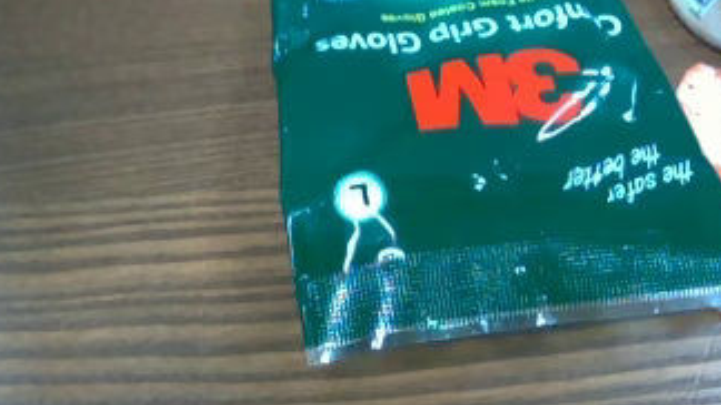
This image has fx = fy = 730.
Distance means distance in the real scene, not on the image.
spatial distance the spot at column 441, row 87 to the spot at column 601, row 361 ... 10.2 cm
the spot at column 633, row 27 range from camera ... 25.5 cm
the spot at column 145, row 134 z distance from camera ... 24.8 cm
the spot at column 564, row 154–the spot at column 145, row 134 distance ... 14.0 cm
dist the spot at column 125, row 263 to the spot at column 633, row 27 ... 19.1 cm
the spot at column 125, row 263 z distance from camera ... 22.7 cm
